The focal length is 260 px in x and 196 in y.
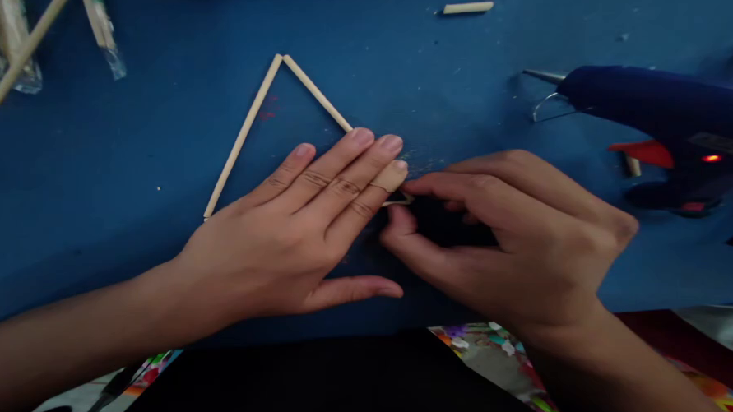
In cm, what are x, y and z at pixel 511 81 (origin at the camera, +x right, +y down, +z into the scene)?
(8.2, -9.9, 18.5)

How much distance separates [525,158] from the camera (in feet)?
0.478

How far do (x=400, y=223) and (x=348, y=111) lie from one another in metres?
0.096

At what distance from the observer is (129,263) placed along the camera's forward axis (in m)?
0.148

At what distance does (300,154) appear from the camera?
0.152m

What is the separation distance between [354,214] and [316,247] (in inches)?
1.41

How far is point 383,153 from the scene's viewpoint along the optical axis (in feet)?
0.538

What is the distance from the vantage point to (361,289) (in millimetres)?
164

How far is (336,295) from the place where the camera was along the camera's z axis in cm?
16.2

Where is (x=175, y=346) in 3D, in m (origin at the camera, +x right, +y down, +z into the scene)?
(-0.104, 0.103, 0.125)

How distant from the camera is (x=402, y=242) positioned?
0.165m

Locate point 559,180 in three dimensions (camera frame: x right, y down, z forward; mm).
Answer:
(82, -15, 143)

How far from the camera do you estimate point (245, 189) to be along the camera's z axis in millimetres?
161

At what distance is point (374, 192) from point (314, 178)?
3.8 centimetres

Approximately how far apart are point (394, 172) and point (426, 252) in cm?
6.4

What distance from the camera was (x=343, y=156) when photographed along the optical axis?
15.6cm

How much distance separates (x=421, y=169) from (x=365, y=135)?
0.049m

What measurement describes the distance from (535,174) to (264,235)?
133 millimetres
